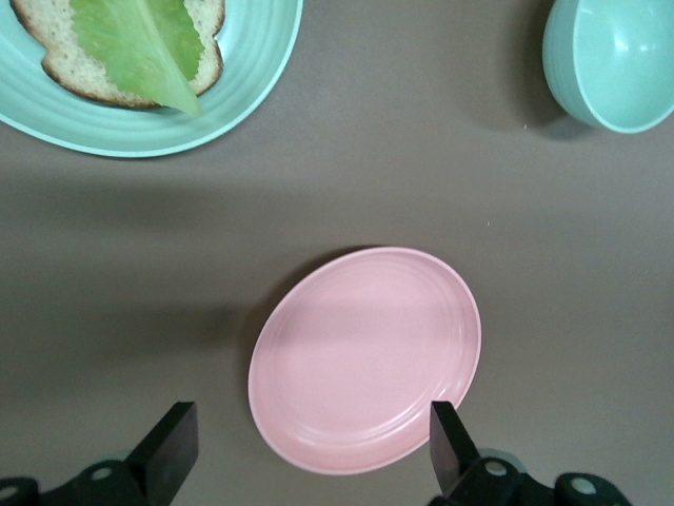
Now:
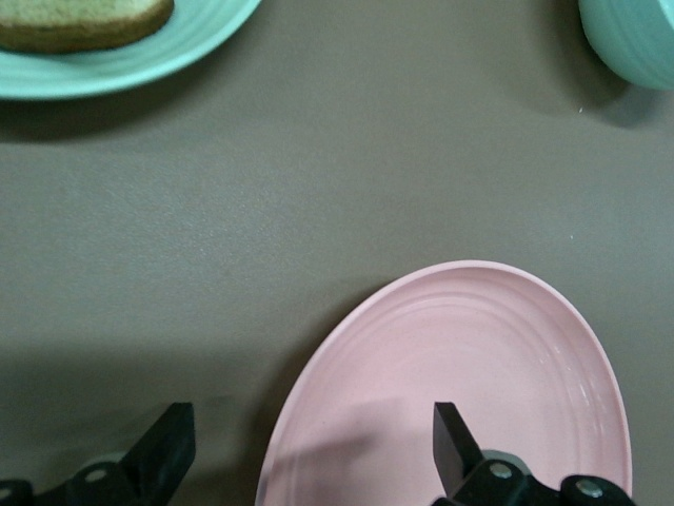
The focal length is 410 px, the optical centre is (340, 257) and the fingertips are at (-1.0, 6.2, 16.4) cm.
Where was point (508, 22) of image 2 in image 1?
[482, 54]
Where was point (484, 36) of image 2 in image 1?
[459, 67]
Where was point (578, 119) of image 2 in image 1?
[520, 134]
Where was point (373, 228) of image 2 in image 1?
[342, 214]
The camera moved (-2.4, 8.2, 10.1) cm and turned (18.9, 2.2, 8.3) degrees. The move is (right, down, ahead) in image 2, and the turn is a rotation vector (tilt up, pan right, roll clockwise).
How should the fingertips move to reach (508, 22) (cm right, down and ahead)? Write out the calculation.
In image 1: (482, 54)
Lens distortion: small
Corrected for the turn = (482, 54) rotated by (-18.9, -2.2, -8.3) degrees = (433, 190)
Parallax in y = 190 - 22 = 168 px
Pixels from centre = 190 - 257 = -67 px
Depth = (focal length × move down - pixels from centre × move ahead) / parallax = (410 × 8.2 - (-67) × 10.1) / 168 = (3362 - (-676.7)) / 168 = 4038.7 / 168 = 24.0 cm
Right of the camera ≈ 10.0 cm
Down from the camera ≈ -13.9 cm
Offset = (right, down, depth) - fingertips = (10.0, -13.9, 24.0) - (-1.0, 6.2, 16.4) = (11.0, -20.1, 7.6) cm
If I closed now, would that point be between the fingertips? no
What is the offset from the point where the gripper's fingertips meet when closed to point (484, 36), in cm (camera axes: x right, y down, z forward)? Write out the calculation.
In image 1: (459, 67)
Lens distortion: small
Corrected for the turn = (459, 67) rotated by (-18.9, -2.2, -8.3) degrees = (415, 203)
Parallax in y = 203 - 36 = 167 px
Pixels from centre = 203 - 257 = -54 px
Depth = (focal length × move down - pixels from centre × move ahead) / parallax = (410 × 8.2 - (-54) × 10.1) / 167 = (3362 - (-545.4)) / 167 = 3907.4 / 167 = 23.4 cm
Right of the camera ≈ 8.4 cm
Down from the camera ≈ -12.8 cm
Offset = (right, down, depth) - fingertips = (8.4, -12.8, 23.4) - (-1.0, 6.2, 16.4) = (9.4, -19.0, 7.0) cm
If I closed now, would that point be between the fingertips? no
